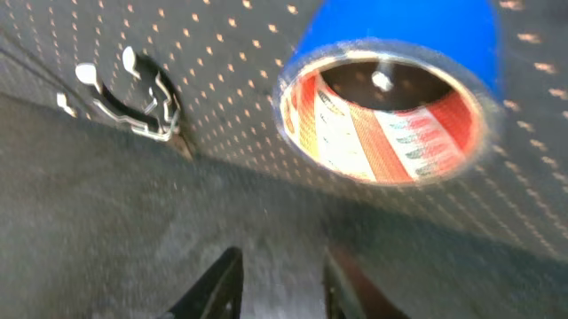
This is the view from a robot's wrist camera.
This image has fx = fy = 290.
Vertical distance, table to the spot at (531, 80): 198 mm
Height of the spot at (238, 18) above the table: 210 mm
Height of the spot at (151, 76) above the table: 154 mm
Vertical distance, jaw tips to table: 218 mm
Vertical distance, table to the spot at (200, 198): 0 mm
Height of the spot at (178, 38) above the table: 189 mm
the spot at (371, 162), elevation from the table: 173 mm
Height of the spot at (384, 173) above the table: 175 mm
